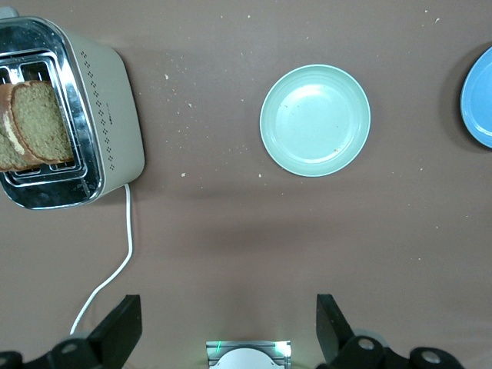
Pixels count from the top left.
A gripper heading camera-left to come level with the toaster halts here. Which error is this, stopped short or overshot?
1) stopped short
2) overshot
1
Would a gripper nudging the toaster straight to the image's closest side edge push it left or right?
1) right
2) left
2
